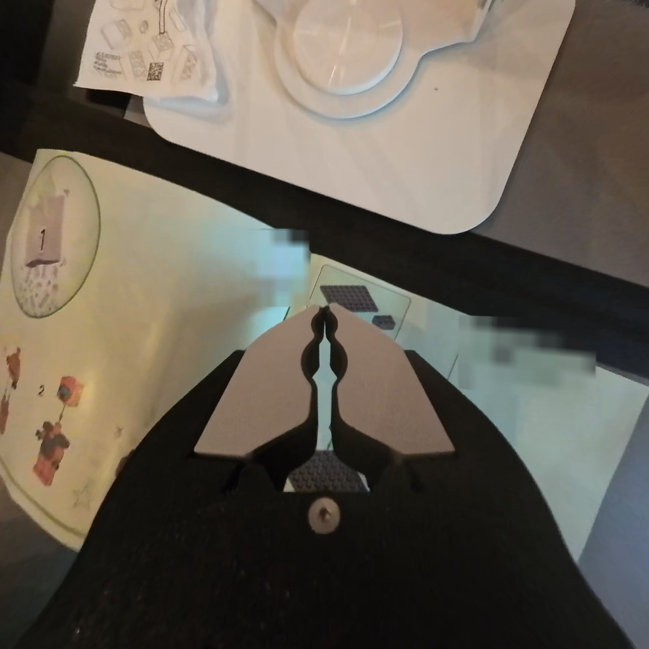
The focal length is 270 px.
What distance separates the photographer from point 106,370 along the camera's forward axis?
0.418 ft

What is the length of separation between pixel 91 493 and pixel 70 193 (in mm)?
145

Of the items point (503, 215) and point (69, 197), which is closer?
point (69, 197)

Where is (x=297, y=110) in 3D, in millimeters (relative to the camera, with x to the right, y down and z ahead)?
(-16, -130, 165)

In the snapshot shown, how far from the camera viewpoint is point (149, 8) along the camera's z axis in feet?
0.552

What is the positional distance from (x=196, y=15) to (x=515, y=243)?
0.762 ft

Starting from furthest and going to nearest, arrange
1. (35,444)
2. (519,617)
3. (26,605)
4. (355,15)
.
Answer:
(26,605) > (355,15) > (35,444) > (519,617)

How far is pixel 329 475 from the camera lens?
0.520ft

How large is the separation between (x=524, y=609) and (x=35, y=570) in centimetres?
28.2

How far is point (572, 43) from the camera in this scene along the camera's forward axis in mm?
156

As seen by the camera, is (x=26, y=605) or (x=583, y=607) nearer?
(x=583, y=607)

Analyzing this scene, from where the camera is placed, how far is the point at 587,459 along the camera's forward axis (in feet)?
0.488

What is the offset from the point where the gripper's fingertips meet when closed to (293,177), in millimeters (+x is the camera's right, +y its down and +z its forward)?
(-19, -80, 20)

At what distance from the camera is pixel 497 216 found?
0.516ft

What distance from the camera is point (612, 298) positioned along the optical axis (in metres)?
0.151

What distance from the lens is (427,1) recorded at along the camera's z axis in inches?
6.14

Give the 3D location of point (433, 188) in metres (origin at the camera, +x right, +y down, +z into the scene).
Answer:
(0.063, -0.079, 0.158)

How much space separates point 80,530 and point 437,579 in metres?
0.167

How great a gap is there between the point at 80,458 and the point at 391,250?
0.627 feet

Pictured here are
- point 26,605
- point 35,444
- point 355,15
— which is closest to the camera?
point 35,444

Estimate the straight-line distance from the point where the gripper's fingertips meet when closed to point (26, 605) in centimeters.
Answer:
27.4

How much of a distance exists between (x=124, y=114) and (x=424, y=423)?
25.0 cm

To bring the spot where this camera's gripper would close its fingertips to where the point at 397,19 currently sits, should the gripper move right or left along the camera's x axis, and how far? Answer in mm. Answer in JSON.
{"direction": "right", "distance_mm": 41}

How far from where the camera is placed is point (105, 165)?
13.0 centimetres

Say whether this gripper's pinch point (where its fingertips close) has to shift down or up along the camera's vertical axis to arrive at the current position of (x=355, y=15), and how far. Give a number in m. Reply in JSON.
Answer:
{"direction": "up", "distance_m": 0.168}

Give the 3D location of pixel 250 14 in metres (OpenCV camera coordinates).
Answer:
(-0.045, -0.190, 0.167)

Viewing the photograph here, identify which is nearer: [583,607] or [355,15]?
[583,607]
